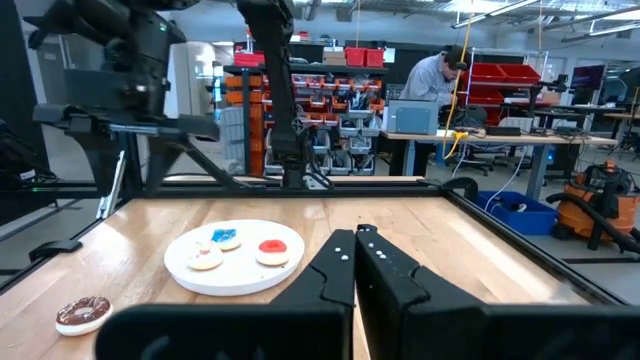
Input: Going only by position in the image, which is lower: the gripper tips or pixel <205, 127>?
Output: the gripper tips
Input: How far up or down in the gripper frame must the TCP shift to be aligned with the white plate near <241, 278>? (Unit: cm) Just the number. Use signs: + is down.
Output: 20.6
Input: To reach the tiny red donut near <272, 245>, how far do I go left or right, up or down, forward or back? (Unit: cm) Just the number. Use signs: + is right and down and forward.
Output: [-8.3, 19.6, 31.0]
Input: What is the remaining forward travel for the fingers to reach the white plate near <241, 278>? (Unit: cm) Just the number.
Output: 24.8
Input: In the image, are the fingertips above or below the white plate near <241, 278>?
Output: above
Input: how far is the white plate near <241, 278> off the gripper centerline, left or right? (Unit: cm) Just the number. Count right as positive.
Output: -11.4
